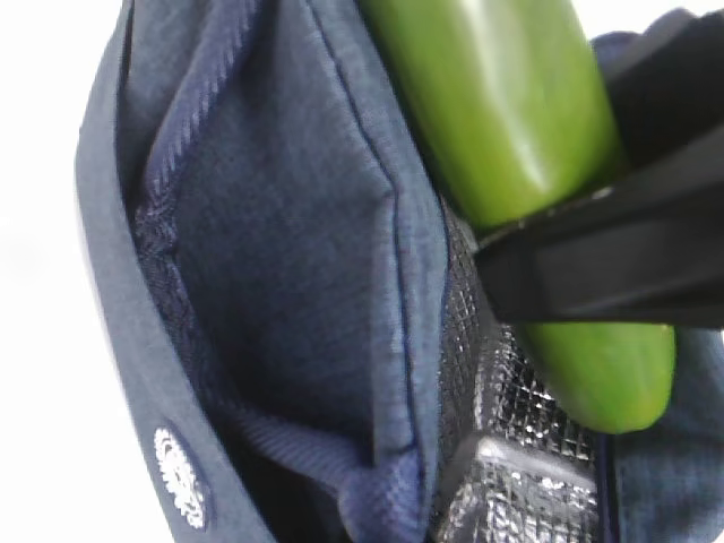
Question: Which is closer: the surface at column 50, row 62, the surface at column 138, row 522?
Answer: the surface at column 138, row 522

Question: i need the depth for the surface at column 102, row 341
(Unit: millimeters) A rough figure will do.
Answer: about 251 millimeters

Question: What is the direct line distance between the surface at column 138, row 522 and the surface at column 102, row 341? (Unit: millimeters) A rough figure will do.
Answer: about 79 millimeters

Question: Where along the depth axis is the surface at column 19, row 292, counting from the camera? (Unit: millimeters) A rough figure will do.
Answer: about 245 millimeters

